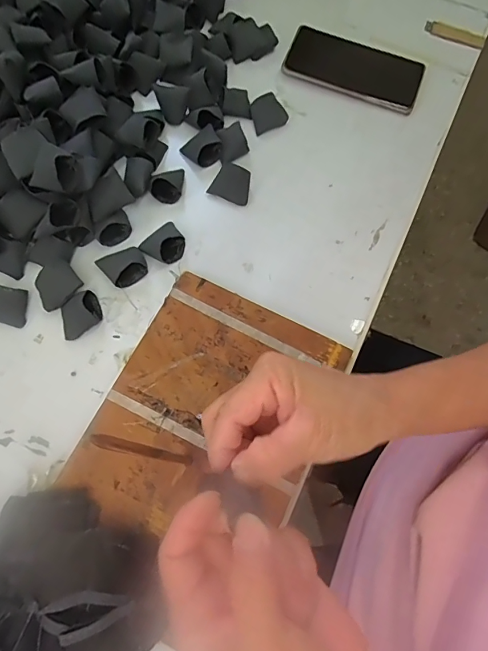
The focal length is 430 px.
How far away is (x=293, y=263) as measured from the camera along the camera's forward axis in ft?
1.430

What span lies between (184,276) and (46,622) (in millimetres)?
289

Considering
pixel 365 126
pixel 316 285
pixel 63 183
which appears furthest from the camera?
pixel 365 126

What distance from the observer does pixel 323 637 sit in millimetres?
195

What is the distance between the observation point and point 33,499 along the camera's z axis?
0.343m

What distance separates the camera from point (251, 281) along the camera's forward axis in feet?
1.417

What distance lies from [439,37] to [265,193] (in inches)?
13.07

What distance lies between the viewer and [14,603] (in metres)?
0.317

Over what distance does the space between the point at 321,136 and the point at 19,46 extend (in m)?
0.330

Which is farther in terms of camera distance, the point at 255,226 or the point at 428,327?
the point at 428,327

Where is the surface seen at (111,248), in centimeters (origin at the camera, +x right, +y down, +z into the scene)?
(-13.3, -7.7, 43.0)

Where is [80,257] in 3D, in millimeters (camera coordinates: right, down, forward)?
(-164, -68, 430)

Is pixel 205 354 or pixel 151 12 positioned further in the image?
pixel 151 12

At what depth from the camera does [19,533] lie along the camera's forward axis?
33.3cm

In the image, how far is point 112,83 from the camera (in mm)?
464

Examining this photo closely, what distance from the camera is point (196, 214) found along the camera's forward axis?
450 millimetres

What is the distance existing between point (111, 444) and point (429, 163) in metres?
0.449

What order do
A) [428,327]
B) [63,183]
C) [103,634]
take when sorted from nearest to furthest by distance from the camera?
[103,634] < [63,183] < [428,327]

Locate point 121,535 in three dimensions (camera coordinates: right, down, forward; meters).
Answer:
(-0.093, 0.160, 0.329)

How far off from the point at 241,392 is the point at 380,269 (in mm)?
262

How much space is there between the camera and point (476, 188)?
1427 millimetres

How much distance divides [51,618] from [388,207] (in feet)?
1.535

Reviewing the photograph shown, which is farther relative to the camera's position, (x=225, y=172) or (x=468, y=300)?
(x=468, y=300)
